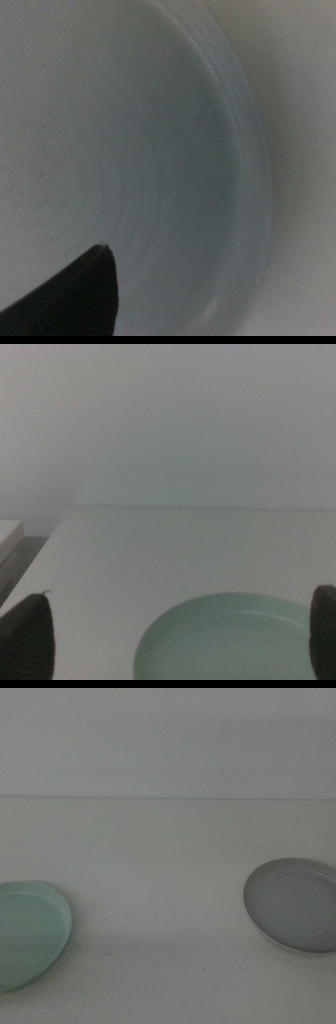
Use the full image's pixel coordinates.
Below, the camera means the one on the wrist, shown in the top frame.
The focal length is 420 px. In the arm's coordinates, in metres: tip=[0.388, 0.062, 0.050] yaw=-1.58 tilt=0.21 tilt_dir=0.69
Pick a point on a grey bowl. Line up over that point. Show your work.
Grey bowl: at (62, 168)
Where the gripper would land: (255, 220)
Gap right in the image ≈ -0.078 m
Gap up in the image ≈ 0.020 m
Image right, in the arm's axes = (cos(yaw), sin(yaw)) = (cos(-1.58), sin(-1.58)) = (-0.009, -1.000)
Image up, in the arm's axes = (-sin(yaw), cos(yaw)) = (1.000, -0.009)
Move = gap right · image right + gap up · image up = -0.078 · (-0.009, -1.000) + 0.020 · (1.000, -0.009) = (0.021, 0.078) m
New position = tip + move = (0.388, 0.062) + (0.021, 0.078) = (0.409, 0.140) m
Distance to move = √(0.021² + 0.078²) = 0.081 m
Lined up already (within 0.02 m)? 0.081 ≥ 0.02, so no
